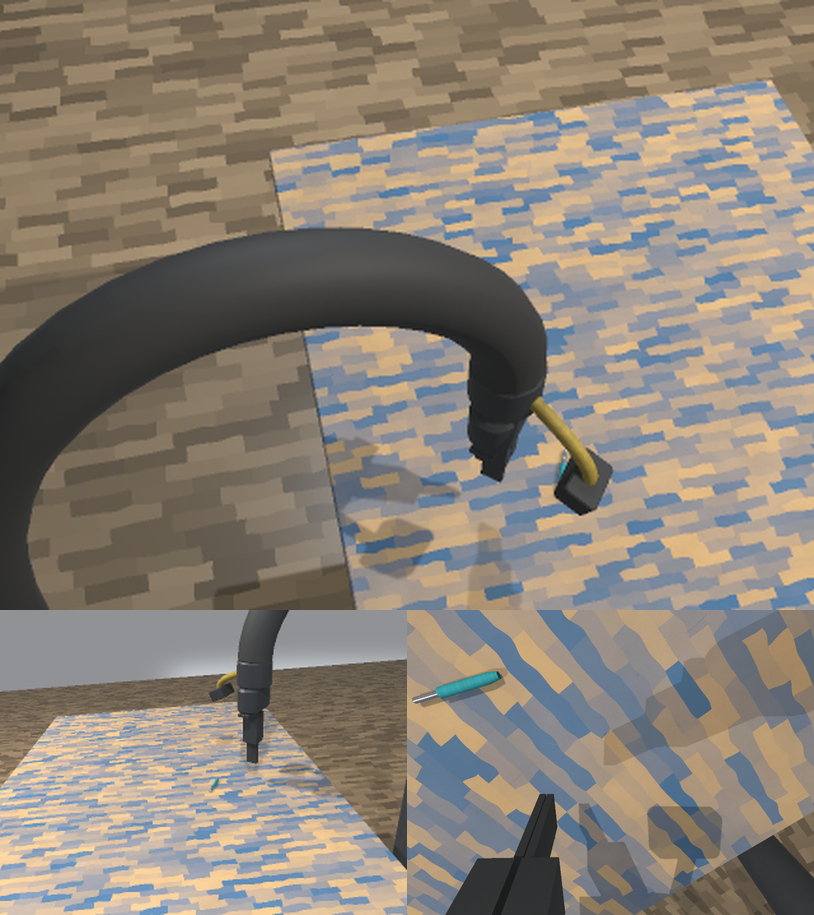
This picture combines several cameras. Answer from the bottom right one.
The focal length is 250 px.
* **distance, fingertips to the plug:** 9.3 centimetres
